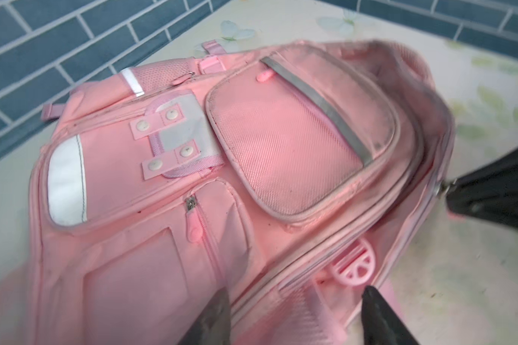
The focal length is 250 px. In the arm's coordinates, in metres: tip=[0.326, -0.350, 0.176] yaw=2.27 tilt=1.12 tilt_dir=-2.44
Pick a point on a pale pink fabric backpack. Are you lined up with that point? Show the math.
Pale pink fabric backpack: pixel (249, 172)
Where the gripper would land, going straight down: (297, 318)
Offset right in the picture ≈ -0.044 m
Offset up in the picture ≈ 0.110 m
Picture right, in the arm's axes = (cos(yaw), sin(yaw)) = (cos(2.27), sin(2.27)) = (-0.644, 0.765)
Picture up, in the arm's axes = (-sin(yaw), cos(yaw)) = (-0.765, -0.644)
Move = offset right × picture right + offset up × picture up = -0.044 × (-0.644, 0.765) + 0.110 × (-0.765, -0.644) = (-0.056, -0.104) m
Target = tip + move = (0.326, -0.350) + (-0.056, -0.104) = (0.270, -0.454) m
Length of the move = √((-0.056)² + (-0.104)²) = 0.118 m
Lined up (within 0.02 m)? 0.118 ≥ 0.02, so no
